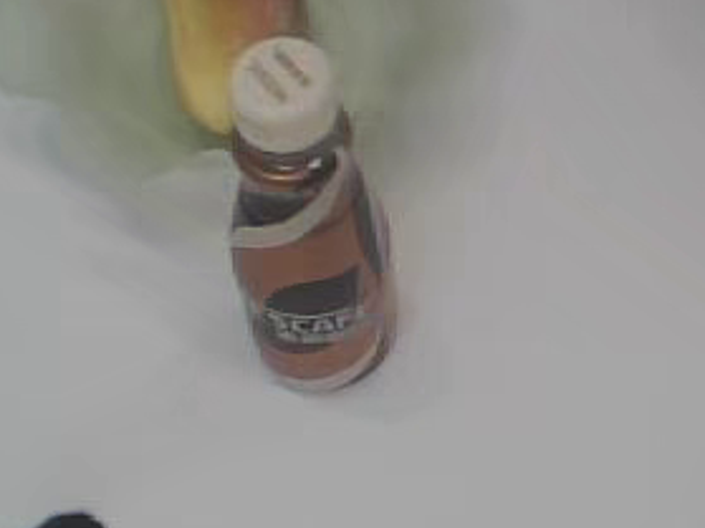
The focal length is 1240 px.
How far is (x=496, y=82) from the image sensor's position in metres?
0.55

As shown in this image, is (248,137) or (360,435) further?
(360,435)

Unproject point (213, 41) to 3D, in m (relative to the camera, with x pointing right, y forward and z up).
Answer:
(-0.056, 0.503, 0.089)

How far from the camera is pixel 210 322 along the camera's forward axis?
50.0 cm

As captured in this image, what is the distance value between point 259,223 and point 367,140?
154 millimetres

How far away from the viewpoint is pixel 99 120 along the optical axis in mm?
517

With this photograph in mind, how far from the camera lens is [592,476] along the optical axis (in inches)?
17.92

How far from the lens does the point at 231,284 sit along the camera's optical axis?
1.668ft

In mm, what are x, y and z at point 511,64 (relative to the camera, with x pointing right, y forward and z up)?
(71, 555, 89)

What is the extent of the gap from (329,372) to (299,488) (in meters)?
0.04

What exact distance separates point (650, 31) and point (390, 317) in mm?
198

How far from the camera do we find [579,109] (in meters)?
0.54

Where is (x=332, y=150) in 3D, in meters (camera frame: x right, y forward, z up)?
(-0.006, 0.371, 0.034)

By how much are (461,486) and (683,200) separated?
15.6 cm

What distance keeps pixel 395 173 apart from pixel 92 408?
159 millimetres

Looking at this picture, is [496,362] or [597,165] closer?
[496,362]

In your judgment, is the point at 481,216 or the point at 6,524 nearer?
the point at 6,524

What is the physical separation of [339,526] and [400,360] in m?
0.07

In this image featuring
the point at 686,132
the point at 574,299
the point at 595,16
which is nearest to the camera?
the point at 574,299

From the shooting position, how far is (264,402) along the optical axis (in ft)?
1.58

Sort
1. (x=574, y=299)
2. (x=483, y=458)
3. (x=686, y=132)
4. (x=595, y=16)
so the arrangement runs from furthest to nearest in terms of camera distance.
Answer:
(x=595, y=16)
(x=686, y=132)
(x=574, y=299)
(x=483, y=458)

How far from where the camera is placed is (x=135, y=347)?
497 millimetres

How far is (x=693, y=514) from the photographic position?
1.460 feet
